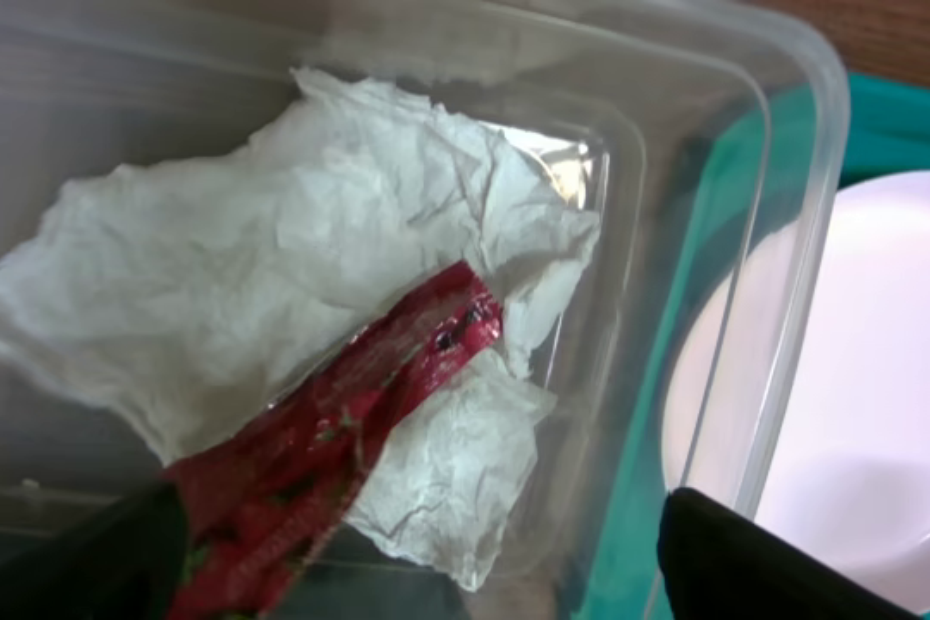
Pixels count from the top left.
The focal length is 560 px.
* **gripper lateral delta to the red wrapper:** 47 mm to the left.
